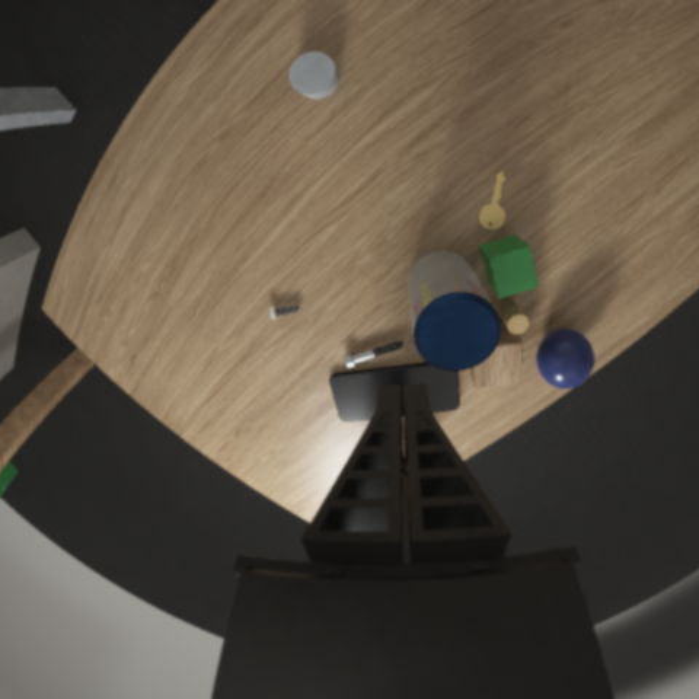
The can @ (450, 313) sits 125 mm from the gripper's fingertips.
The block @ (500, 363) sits 239 mm from the gripper's fingertips.
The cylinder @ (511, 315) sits 233 mm from the gripper's fingertips.
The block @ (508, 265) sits 218 mm from the gripper's fingertips.
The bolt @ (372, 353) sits 256 mm from the gripper's fingertips.
